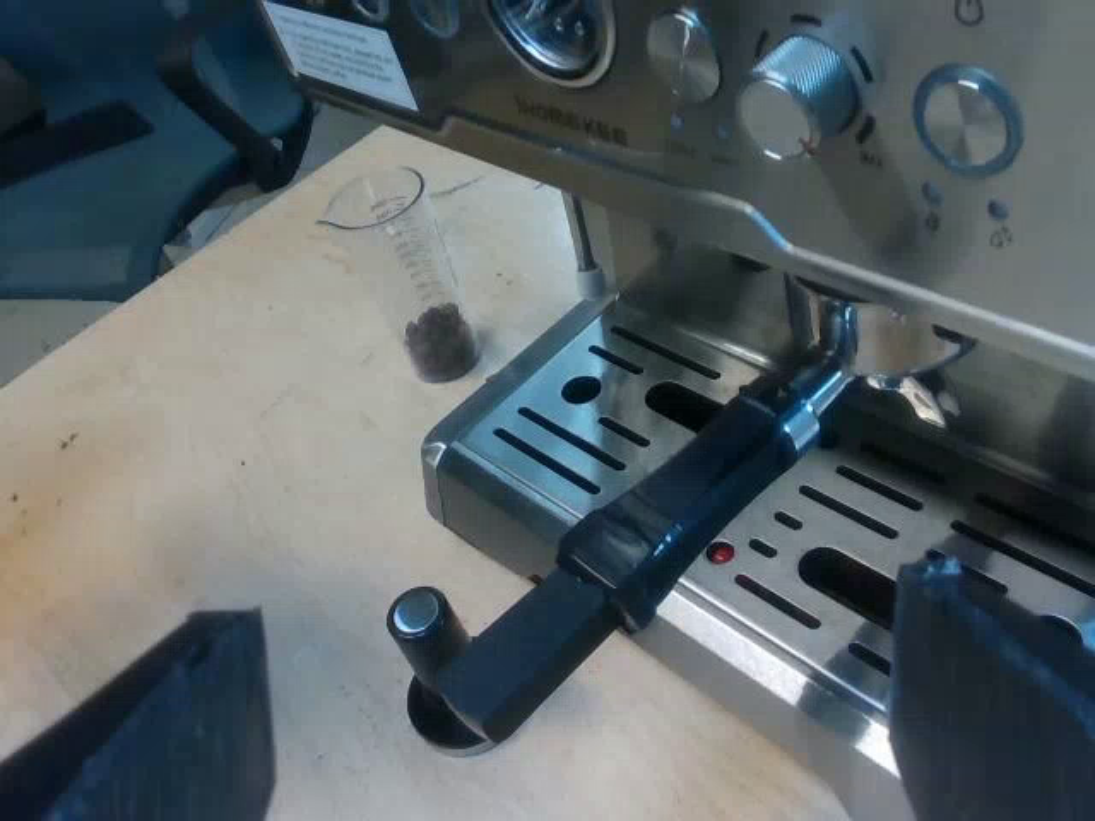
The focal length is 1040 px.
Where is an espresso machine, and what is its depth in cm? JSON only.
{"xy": [815, 385], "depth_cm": 30.3}
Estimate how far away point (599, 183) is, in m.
0.264
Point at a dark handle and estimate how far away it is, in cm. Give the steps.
Location: (526, 654)
Edge pixels: (461, 717), (594, 584)
Span in the image = sqrt((594 - 461)**2 + (717 - 584)**2) = 188 px
True span ~ 4.8 cm
Depth = focal length * true span / span in the image = 1040 * 4.8 / 188 = 26.6 cm
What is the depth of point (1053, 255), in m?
0.183
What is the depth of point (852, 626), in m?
0.364
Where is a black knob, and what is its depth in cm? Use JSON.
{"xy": [428, 631], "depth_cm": 39.2}
